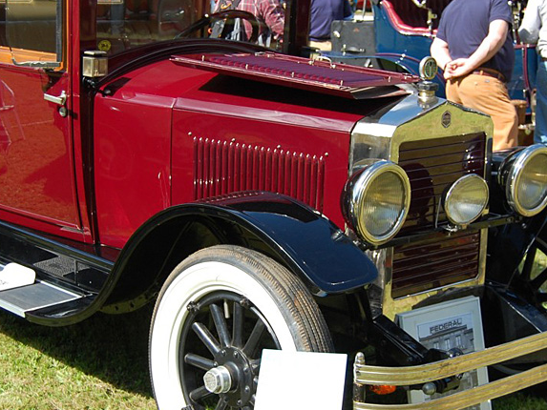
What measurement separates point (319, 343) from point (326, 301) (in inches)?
20.4

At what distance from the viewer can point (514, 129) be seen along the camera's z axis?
6.01 metres

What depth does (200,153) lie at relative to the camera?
3398 millimetres

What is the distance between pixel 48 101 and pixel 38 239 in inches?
25.9

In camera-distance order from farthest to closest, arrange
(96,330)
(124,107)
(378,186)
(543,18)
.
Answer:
(543,18), (96,330), (124,107), (378,186)

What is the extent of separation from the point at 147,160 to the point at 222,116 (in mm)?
410

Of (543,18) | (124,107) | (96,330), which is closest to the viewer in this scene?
(124,107)

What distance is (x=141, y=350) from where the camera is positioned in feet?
13.7

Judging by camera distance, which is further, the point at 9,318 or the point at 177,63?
the point at 9,318

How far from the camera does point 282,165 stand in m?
3.23

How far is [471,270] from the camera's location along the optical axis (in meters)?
3.48

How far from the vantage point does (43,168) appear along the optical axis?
388 centimetres

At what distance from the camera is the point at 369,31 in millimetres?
8891

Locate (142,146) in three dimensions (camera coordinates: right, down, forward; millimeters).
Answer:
(-510, -229, 3543)

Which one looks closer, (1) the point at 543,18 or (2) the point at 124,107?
(2) the point at 124,107

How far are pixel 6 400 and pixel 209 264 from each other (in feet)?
4.28

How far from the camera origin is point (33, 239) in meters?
4.03

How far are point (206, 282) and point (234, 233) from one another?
0.96 feet

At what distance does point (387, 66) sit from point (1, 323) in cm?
559

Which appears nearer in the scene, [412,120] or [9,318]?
[412,120]

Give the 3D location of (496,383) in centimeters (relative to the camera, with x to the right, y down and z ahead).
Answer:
(69, 55, 284)

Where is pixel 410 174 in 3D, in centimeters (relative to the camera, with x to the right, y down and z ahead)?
(47, -10, 314)

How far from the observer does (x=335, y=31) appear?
8.88 meters
